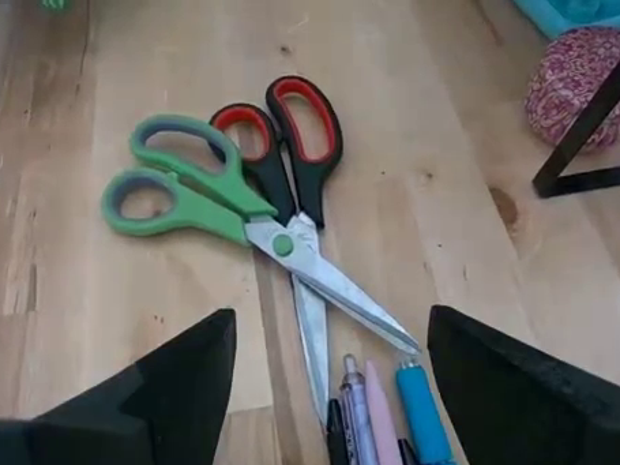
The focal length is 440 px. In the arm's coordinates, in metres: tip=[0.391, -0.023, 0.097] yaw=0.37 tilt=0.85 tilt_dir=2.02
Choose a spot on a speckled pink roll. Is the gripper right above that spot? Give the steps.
Speckled pink roll: at (582, 55)
Where the gripper would land: (332, 396)
Gap right in the image ≈ 0.134 m
Gap up in the image ≈ 0.157 m
Image right, in the arm's axes = (cos(yaw), sin(yaw)) = (cos(0.37), sin(0.37)) = (0.932, 0.362)
Image up, in the arm's axes = (-sin(yaw), cos(yaw)) = (-0.362, 0.932)
Move = gap right × image right + gap up × image up = 0.134 × (0.932, 0.362) + 0.157 × (-0.362, 0.932) = (0.068, 0.195) m
Goal = tip + move = (0.391, -0.023) + (0.068, 0.195) = (0.459, 0.172) m
Distance to move = √(0.068² + 0.195²) = 0.207 m
Lined up (within 0.02 m)? 0.207 ≥ 0.02, so no
